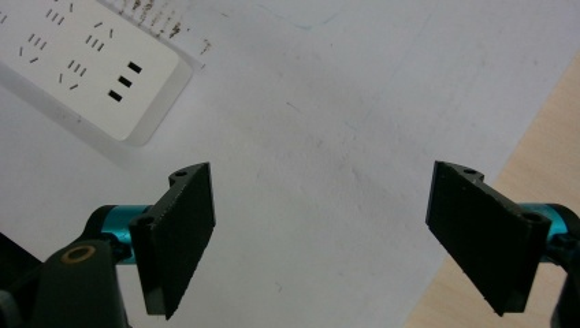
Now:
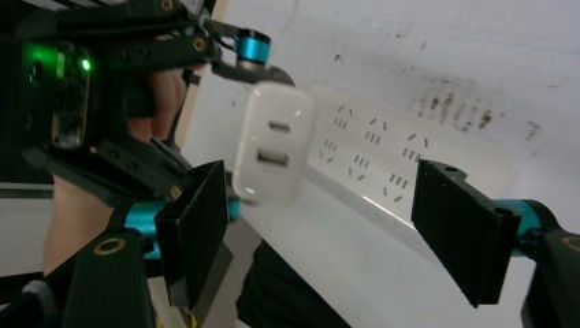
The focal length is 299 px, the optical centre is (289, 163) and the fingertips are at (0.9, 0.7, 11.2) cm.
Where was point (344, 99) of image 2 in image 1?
out of view
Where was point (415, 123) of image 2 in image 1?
[109, 15]
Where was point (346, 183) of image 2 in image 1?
[14, 65]
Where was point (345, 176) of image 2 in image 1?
[14, 56]
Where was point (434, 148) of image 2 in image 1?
[117, 39]
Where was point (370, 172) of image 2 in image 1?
[45, 55]
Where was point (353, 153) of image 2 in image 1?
[28, 31]
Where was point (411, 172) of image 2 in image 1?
[90, 61]
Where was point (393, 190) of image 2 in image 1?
[69, 77]
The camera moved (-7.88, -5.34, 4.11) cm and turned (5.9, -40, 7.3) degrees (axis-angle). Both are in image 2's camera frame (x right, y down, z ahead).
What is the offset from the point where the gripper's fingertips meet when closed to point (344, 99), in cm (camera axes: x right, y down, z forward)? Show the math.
In image 1: out of view, so can't triangulate
Depth ≈ 31.3 cm
Right of the camera = (x - centre x) × depth / focal length = (344 - 289) × 31.3 / 299 = 5.8 cm
Down from the camera = (y - centre y) × depth / focal length = (99 - 163) × 31.3 / 299 = -6.7 cm
From the fingertips = (right, down, depth) - fingertips = (5.8, -6.7, 31.3) - (0.9, 0.7, 11.2) = (4.9, -7.4, 20.1) cm
Is that point where the fingertips would close? no
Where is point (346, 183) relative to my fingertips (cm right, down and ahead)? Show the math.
In image 1: (14, 65)
Lens distortion: small
Without the rotation = (14, 65) rotated by (-5.9, 40, -7.3) degrees = (272, 134)
Disparity in x = 272 - 346 = -74 px
Pixels from centre = 272 - 289 = -17 px
Depth = (focal length × move right - pixels from centre × move ahead) / disparity = (299 × (-7.88) - (-17) × 4.11) / (-74) = (-2356.12 - (-69.87)) / (-74) = -2286.25 / (-74) = 30.9 cm
Right of the camera = (x - centre x) × depth / focal length = (346 - 289) × 30.9 / 299 = 5.9 cm
Down from the camera = (y - centre y) × depth / focal length = (183 - 163) × 30.9 / 299 = 2.1 cm
From the fingertips = (right, down, depth) - fingertips = (5.9, 2.1, 30.9) - (0.9, 0.7, 11.2) = (5.0, 1.4, 19.7) cm
Is that point where the fingertips would close? no
